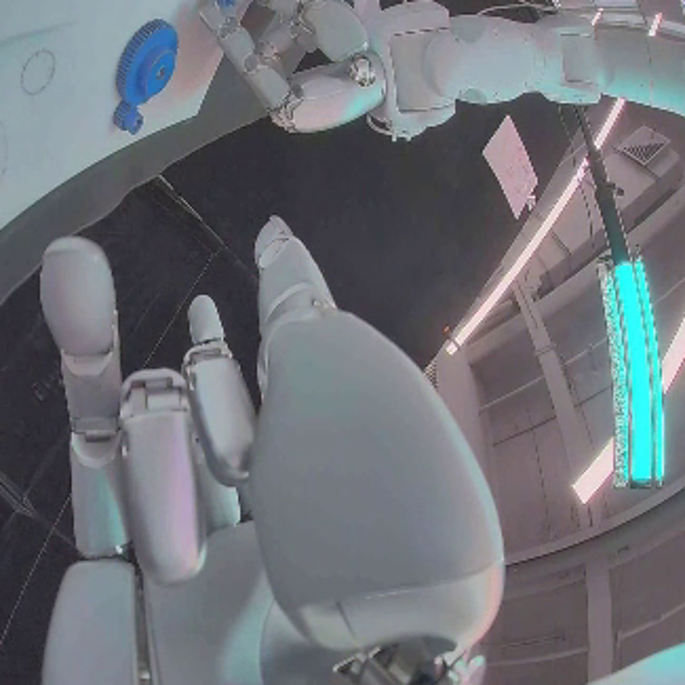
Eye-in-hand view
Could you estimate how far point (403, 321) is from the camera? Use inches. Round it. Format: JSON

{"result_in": 45}

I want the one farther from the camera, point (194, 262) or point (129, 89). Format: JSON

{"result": "point (194, 262)"}

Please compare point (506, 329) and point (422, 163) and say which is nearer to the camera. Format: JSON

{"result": "point (422, 163)"}

